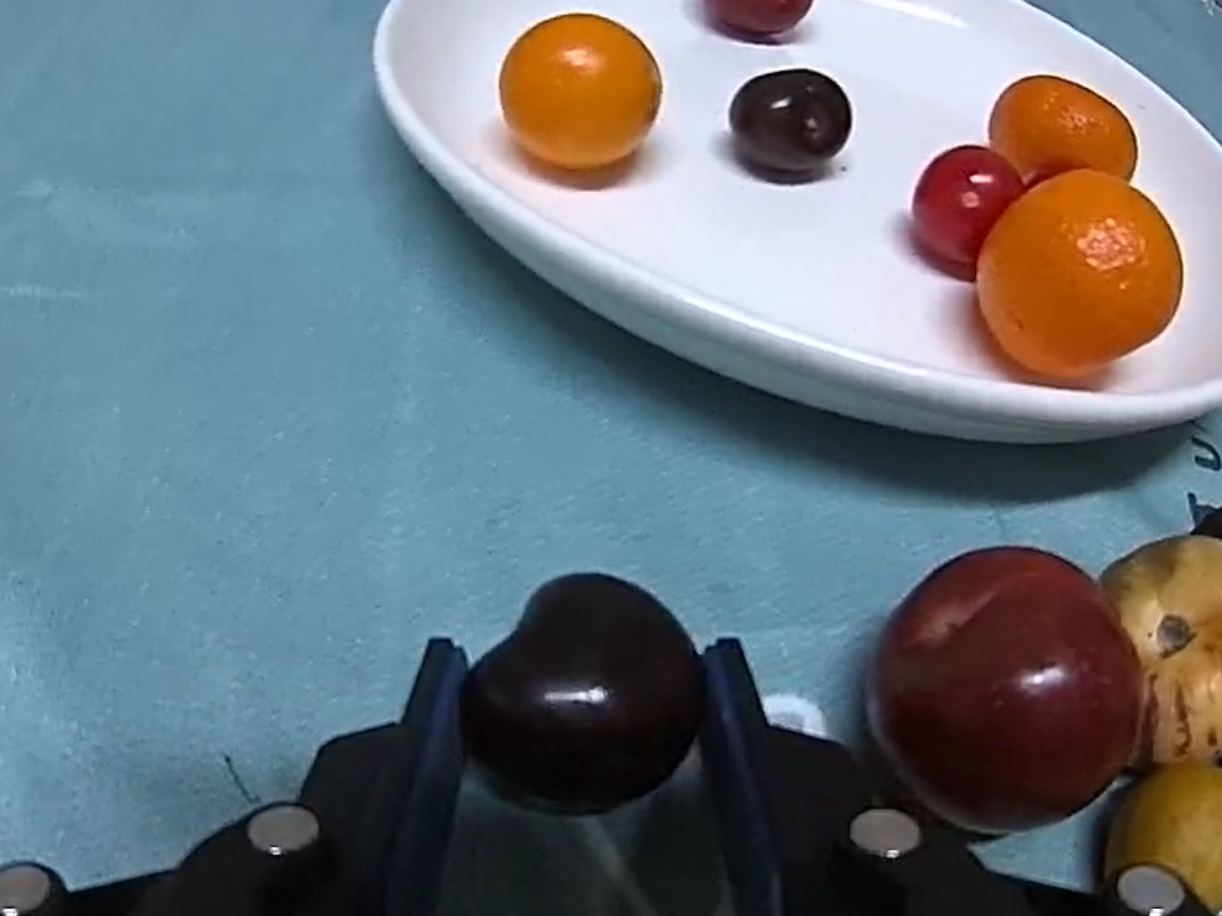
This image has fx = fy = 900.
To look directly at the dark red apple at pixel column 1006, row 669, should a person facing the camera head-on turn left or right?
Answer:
Left
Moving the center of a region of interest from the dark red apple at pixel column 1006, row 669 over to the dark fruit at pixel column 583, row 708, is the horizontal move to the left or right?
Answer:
Left
